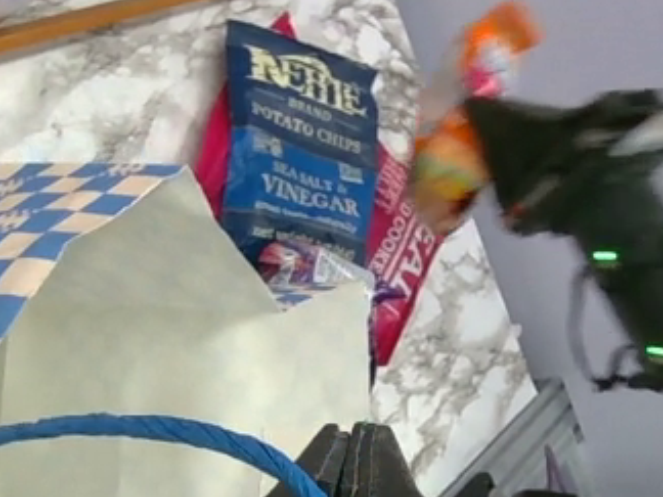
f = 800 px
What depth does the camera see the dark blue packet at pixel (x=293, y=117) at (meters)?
~0.659 m

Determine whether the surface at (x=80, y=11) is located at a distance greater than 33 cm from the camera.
Yes

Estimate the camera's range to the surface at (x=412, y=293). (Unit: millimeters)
~721 mm

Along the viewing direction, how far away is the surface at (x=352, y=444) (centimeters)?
~12.8 cm

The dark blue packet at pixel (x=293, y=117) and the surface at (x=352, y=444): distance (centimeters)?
~54.9 cm

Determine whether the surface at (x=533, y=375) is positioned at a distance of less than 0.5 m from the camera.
No

